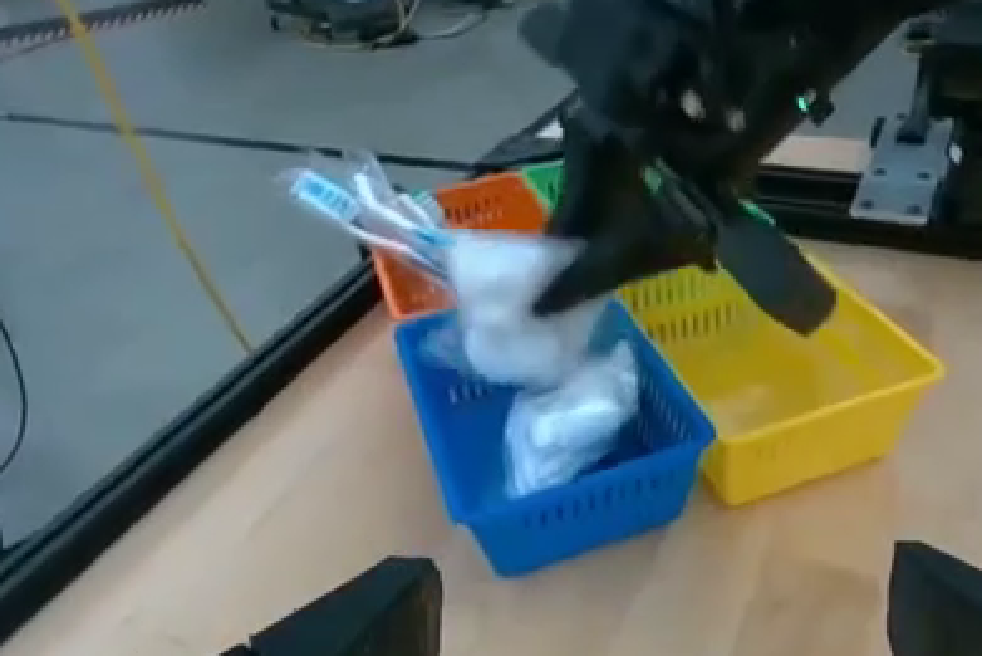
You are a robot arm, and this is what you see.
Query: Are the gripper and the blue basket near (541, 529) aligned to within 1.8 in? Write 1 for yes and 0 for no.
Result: 0
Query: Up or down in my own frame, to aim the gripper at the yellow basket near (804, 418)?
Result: Down
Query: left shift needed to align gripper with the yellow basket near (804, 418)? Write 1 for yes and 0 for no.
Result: 0
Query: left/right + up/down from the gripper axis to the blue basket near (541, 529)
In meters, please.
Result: Left: 0.029 m, down: 0.099 m
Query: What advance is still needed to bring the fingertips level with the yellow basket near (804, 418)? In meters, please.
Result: About 0.233 m
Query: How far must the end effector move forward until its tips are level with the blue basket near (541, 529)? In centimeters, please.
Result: About 20.7 cm
